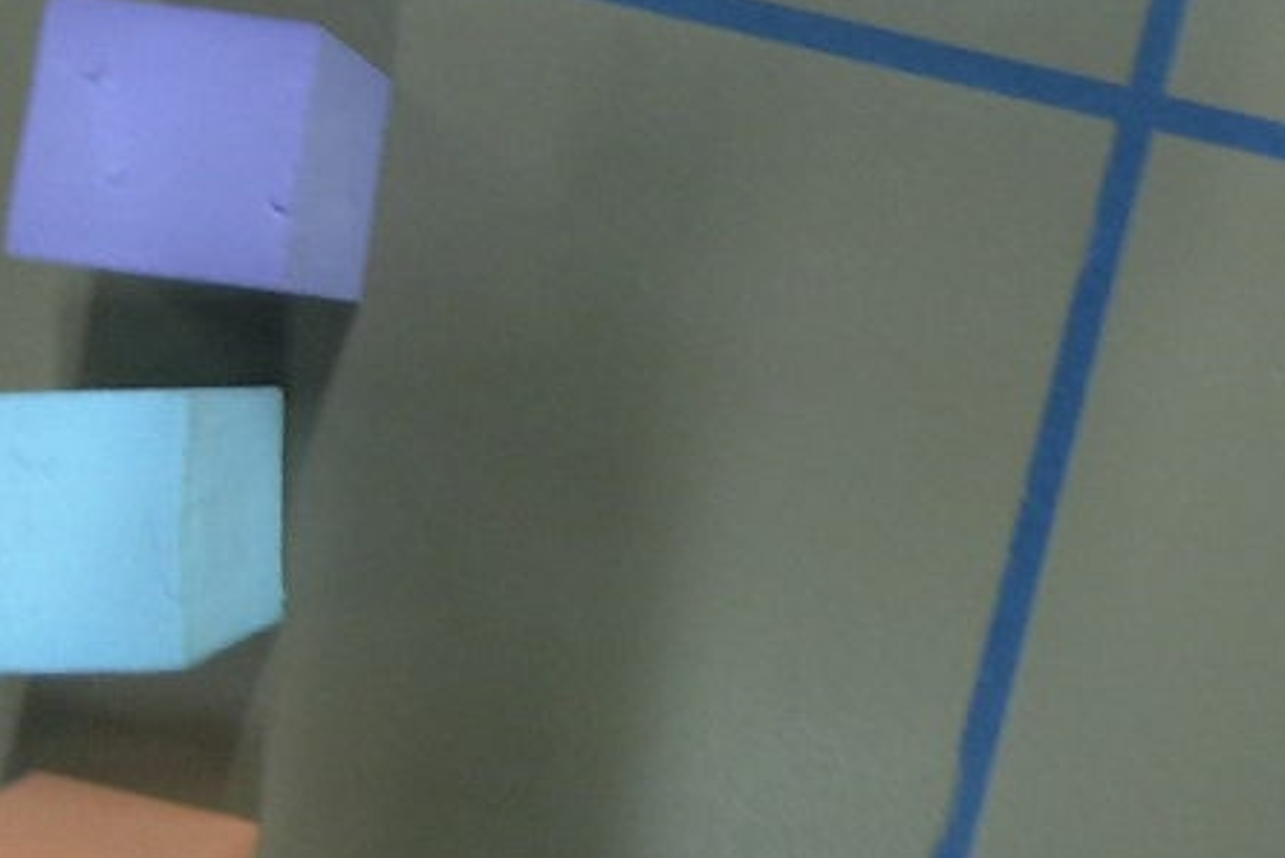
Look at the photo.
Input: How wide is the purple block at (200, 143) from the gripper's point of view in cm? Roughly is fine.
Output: 8 centimeters
